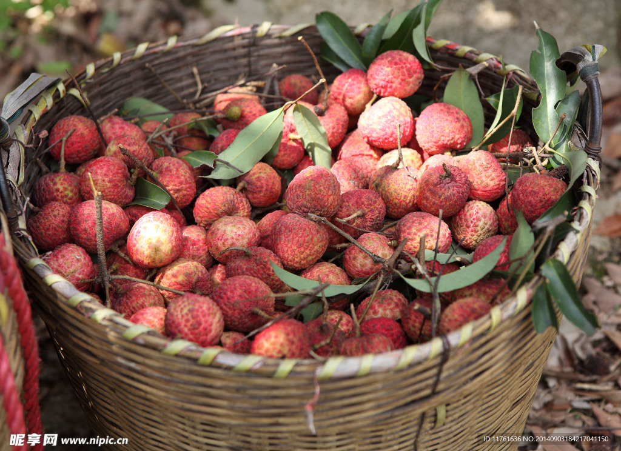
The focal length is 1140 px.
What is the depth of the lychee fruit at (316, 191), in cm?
60.3
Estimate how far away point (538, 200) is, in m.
0.587
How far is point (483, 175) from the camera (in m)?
0.614
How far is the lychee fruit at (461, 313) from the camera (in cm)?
53.7
